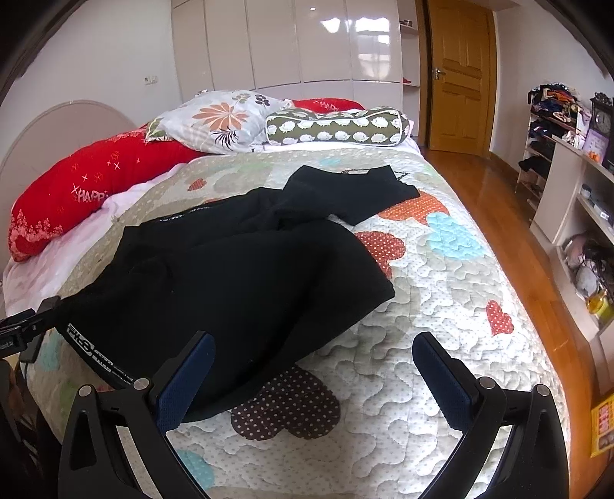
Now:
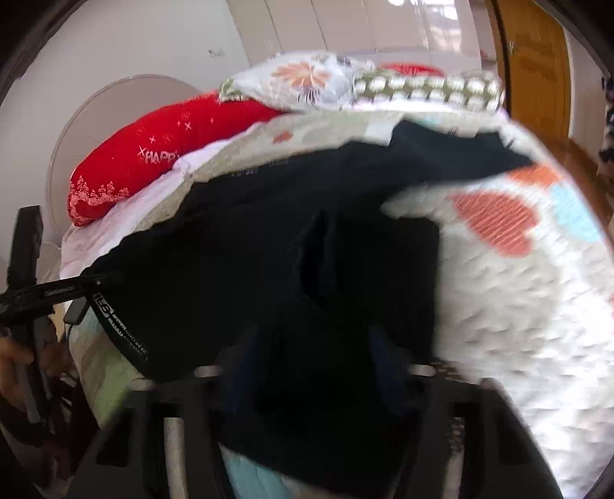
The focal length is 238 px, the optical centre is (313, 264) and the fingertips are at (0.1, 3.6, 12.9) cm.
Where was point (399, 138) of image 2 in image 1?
[296, 183]
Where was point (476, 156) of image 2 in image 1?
[368, 190]
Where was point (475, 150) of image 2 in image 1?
[366, 186]
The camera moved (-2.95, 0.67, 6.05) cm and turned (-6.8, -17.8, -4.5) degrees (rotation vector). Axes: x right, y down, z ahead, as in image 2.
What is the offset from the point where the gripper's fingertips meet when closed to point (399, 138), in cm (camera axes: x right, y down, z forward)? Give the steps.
Same point in image 1: (296, 183)
Lens distortion: too large to triangulate
Depth by eye ≈ 24.9 cm
Right of the camera ≈ 10.6 cm
Down from the camera ≈ -15.6 cm
From the fingertips = (right, down, depth) - fingertips = (10.6, -15.6, 24.9) - (0.1, 3.6, 12.9) = (10.5, -19.2, 12.0) cm
Between the fingers? no
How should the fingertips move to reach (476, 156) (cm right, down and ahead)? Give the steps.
Same point in image 1: (368, 190)
Lens distortion: too large to triangulate
Depth by eye ≈ 19.8 cm
Right of the camera ≈ 18.4 cm
Down from the camera ≈ -12.2 cm
From the fingertips = (right, down, depth) - fingertips = (18.4, -12.2, 19.8) - (0.1, 3.6, 12.9) = (18.3, -15.8, 6.9) cm
Between the fingers? no
